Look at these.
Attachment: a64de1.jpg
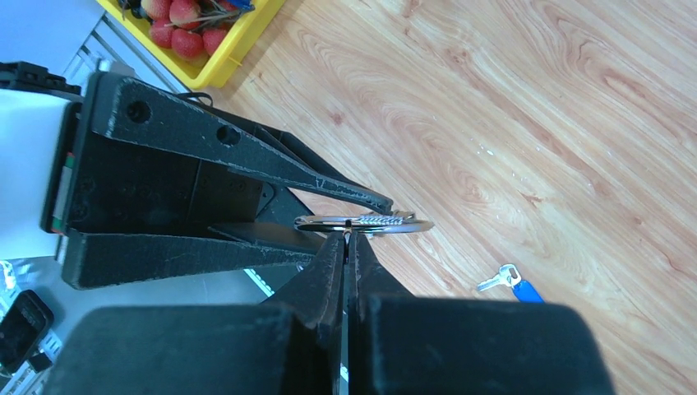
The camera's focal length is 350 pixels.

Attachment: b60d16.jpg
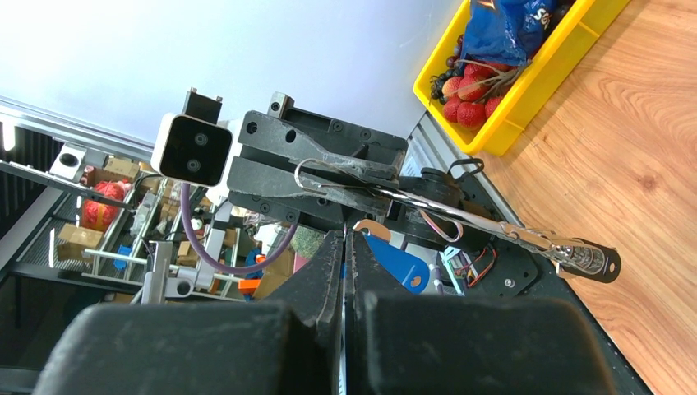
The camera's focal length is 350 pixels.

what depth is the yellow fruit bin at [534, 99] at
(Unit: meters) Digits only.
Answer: 0.432
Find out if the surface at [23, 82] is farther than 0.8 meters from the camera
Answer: no
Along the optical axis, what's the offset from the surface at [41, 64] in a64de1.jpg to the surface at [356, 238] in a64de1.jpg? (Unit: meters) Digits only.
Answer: -0.414
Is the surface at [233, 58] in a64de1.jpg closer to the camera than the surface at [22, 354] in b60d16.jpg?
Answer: yes
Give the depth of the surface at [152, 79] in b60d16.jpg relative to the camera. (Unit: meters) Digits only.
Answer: 0.593
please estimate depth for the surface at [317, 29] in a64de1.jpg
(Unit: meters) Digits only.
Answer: 0.477
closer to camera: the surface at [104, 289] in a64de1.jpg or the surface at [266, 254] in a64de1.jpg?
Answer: surface at [266, 254] in a64de1.jpg
